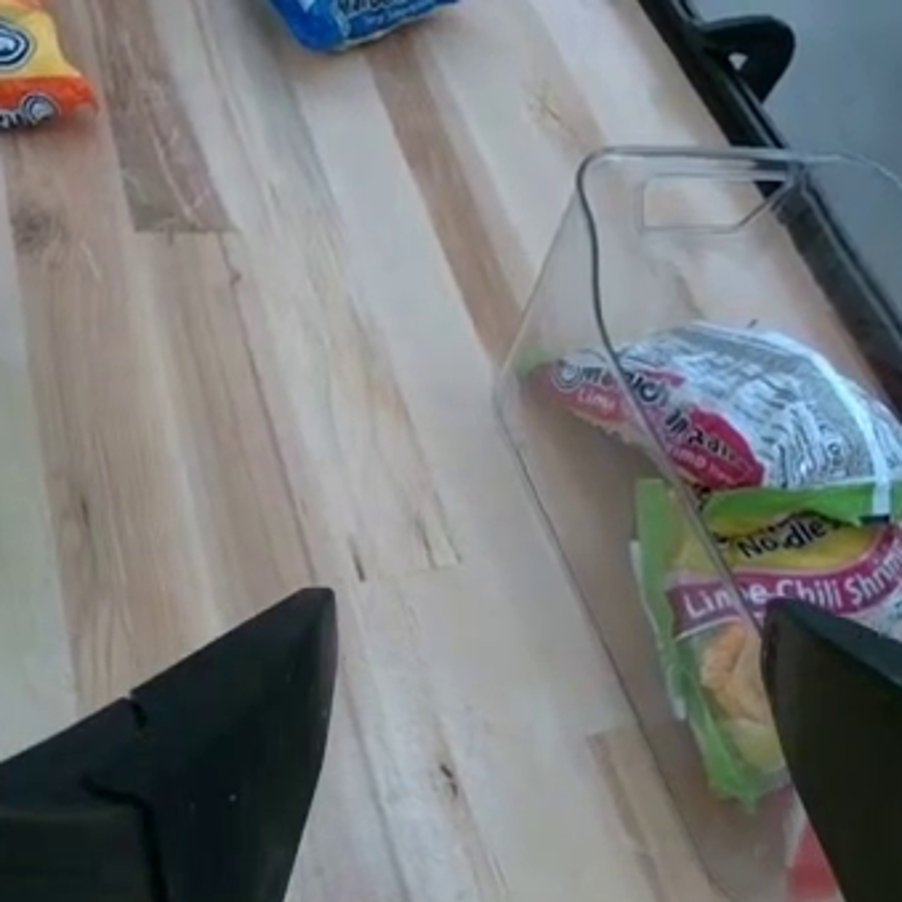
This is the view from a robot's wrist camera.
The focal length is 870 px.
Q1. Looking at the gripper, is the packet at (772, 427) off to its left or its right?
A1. right

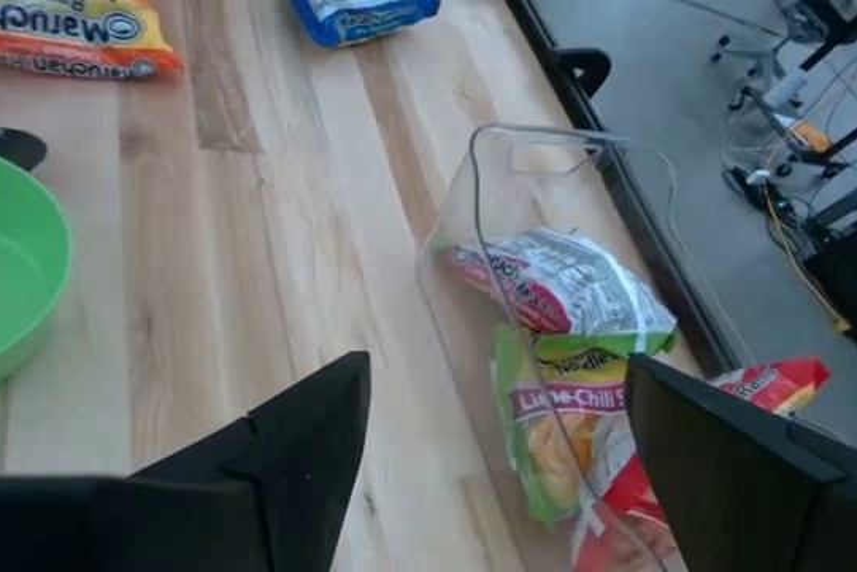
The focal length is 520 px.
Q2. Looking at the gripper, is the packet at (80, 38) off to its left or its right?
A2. left

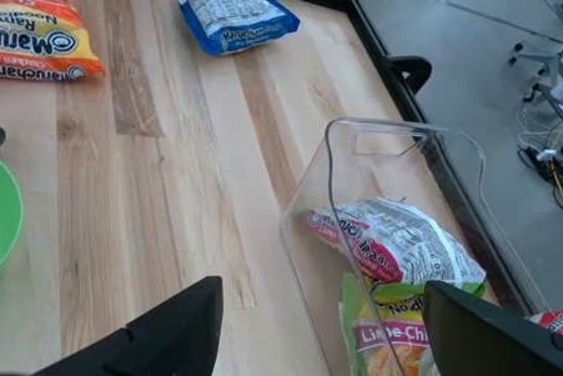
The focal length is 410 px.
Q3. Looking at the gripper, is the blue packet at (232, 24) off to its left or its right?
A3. left

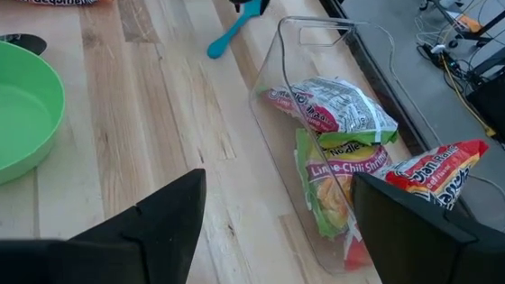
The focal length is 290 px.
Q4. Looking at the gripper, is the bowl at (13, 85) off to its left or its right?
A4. left

